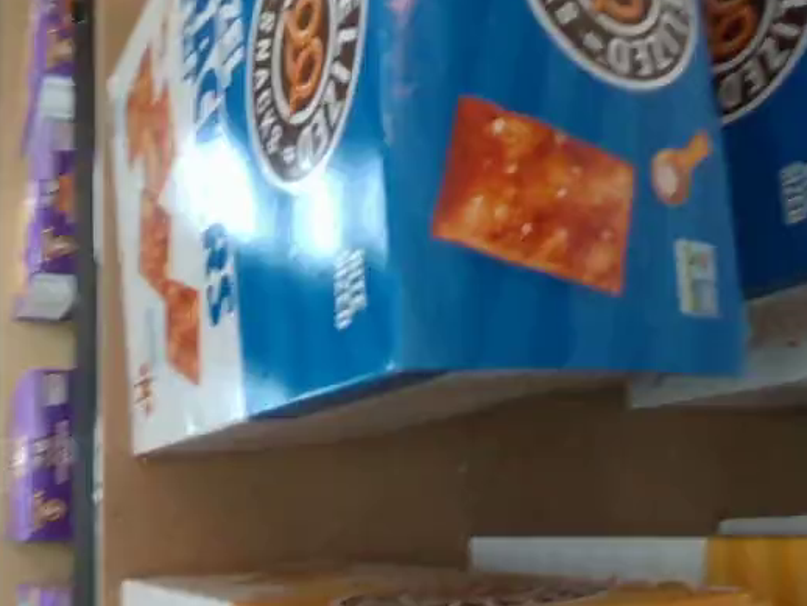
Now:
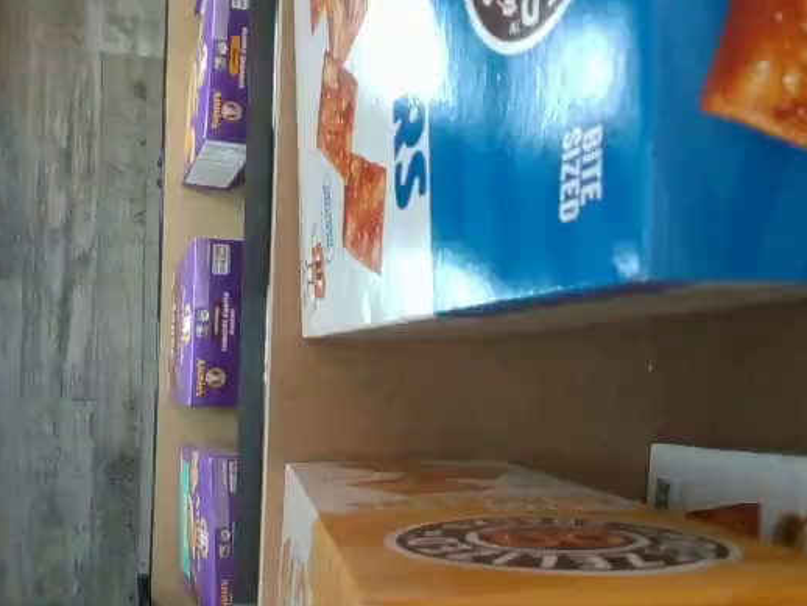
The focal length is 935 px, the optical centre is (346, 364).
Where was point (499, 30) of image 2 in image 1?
[282, 173]
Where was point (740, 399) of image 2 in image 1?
[545, 486]
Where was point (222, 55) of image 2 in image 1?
[49, 193]
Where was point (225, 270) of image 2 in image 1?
[61, 399]
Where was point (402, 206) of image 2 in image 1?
[214, 324]
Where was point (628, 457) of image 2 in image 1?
[451, 551]
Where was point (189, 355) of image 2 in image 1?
[25, 489]
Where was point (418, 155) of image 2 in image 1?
[226, 278]
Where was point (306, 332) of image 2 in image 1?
[136, 449]
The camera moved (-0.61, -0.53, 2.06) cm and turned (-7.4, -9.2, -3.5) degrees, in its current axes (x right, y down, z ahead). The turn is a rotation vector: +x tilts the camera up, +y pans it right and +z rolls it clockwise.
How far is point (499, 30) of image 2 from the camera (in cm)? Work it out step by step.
Match in image 1: (282, 173)
Lens distortion: small
Without the rotation = (282, 173) rotated by (7.4, 9.2, 3.5) degrees = (449, 43)
Disparity in x = 449 − 499 = -50 px
Pixels from centre = 449 − 346 = 103 px
Depth = (focal length × move right − pixels from centre × move ahead) ÷ disparity = (935 × (-0.61) − 103 × 2.06) ÷ (-50) = (-570.35 − 212.18) ÷ (-50) = -782.53 ÷ (-50) = 15.7 cm
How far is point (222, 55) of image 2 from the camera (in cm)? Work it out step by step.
Match in image 1: (49, 193)
Lens distortion: small
Without the rotation = (49, 193) rotated by (7.4, 9.2, 3.5) degrees = (215, 60)
Disparity in x = 215 − 222 = -7 px, too small to triangulate
Estimated depth ≈ 77.6 cm
